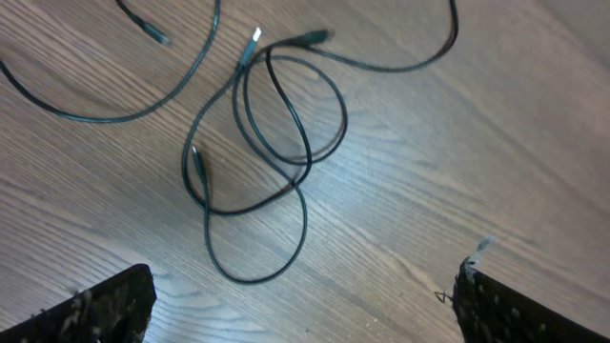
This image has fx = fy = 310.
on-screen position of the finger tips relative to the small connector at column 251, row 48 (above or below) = below
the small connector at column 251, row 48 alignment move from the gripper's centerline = left by 6.0 cm / up by 4.6 cm
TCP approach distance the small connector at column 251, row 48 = 28.8 cm
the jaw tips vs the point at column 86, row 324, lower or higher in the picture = higher
